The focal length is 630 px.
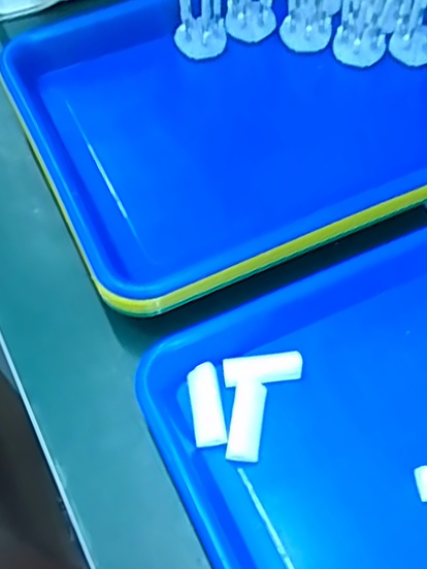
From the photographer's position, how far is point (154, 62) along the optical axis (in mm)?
511

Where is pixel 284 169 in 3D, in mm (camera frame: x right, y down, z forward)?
(63, -100, 565)

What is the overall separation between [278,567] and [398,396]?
0.411ft

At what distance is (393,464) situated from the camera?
14.00 inches

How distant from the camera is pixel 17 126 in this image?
484mm

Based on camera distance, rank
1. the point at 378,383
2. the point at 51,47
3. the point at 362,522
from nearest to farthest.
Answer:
the point at 362,522 → the point at 378,383 → the point at 51,47

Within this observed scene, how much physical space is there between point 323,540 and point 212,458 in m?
0.07

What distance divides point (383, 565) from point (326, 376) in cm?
11.1

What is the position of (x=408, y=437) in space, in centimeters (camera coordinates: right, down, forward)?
(11.5, 9.0, 36.2)

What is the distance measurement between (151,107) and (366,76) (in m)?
0.17

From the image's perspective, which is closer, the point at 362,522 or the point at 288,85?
the point at 362,522

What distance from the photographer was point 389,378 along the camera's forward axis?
0.38 metres

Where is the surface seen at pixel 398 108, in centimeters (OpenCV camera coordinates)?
(15.2, -14.3, 52.6)

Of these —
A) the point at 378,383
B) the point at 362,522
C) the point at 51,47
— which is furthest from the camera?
the point at 51,47

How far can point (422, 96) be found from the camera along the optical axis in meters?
0.52

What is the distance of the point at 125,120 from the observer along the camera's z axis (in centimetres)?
53.5

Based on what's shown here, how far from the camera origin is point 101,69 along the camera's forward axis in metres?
0.51

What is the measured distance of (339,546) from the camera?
12.93 inches

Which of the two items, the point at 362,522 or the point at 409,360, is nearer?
the point at 362,522

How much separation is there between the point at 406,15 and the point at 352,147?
0.357 ft

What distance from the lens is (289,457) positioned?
1.158ft

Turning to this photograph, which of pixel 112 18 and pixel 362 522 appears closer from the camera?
pixel 362 522

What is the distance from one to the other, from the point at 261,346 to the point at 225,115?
9.50 inches
